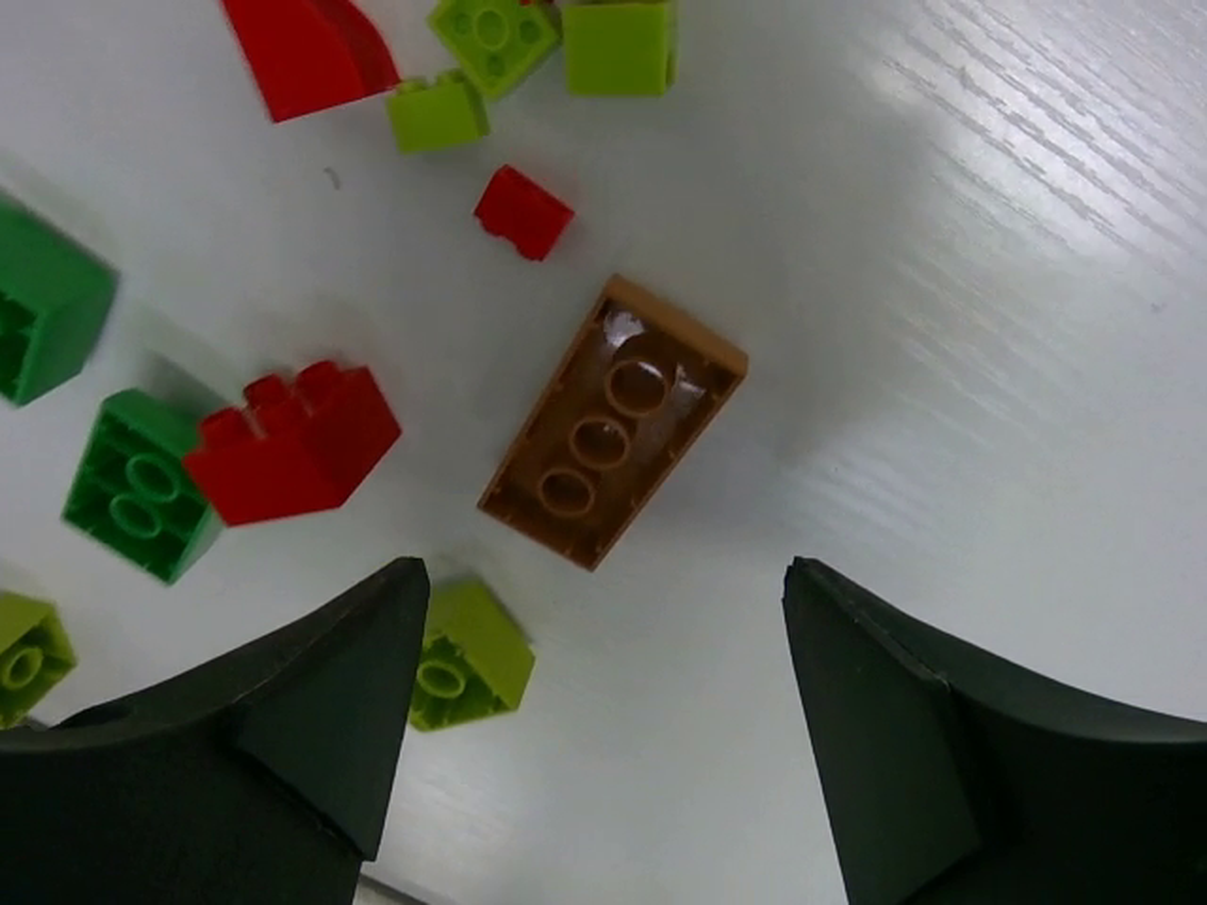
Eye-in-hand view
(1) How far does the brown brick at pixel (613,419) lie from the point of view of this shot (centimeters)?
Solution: It's 15.4 centimeters away.
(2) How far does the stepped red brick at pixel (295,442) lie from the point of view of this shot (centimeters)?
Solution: It's 14.9 centimeters away.
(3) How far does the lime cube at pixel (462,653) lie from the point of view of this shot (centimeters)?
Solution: It's 18.6 centimeters away.
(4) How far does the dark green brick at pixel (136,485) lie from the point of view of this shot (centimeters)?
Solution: It's 17.6 centimeters away.
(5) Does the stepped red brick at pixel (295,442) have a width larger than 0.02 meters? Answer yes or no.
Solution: yes
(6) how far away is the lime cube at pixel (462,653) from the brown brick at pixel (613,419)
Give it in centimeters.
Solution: Approximately 7.5 centimeters.
